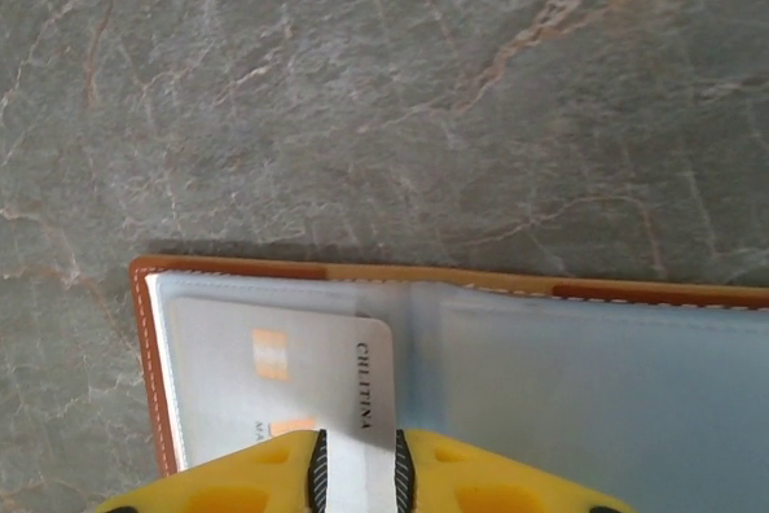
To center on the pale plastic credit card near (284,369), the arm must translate left.
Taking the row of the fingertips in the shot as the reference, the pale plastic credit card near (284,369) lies above it.
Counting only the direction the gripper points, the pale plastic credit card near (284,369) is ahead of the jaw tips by 0.016 metres.
